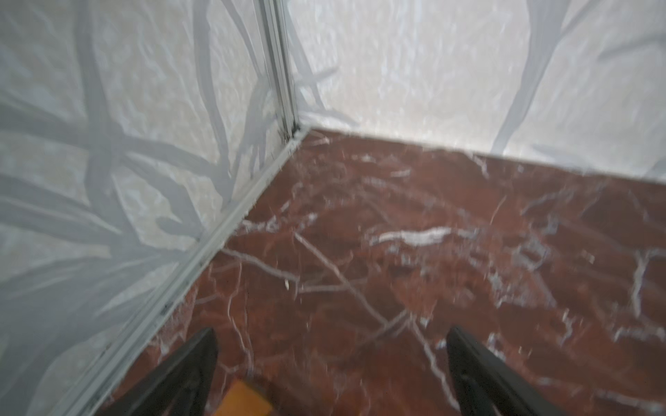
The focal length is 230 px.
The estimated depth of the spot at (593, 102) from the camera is 31.9 cm.
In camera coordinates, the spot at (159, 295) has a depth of 29.2 cm.
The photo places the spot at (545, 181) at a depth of 32.9 cm.
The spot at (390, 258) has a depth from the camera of 26.0 cm.
